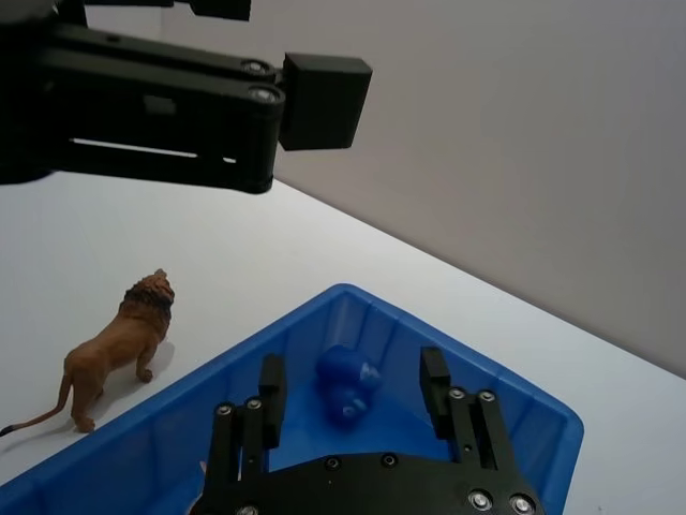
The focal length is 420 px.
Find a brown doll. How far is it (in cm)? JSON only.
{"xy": [113, 346], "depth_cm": 25.6}
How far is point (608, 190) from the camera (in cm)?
40.7
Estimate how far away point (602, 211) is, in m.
0.415
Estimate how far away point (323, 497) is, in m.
0.088
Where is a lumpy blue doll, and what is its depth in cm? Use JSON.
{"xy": [345, 383], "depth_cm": 28.6}
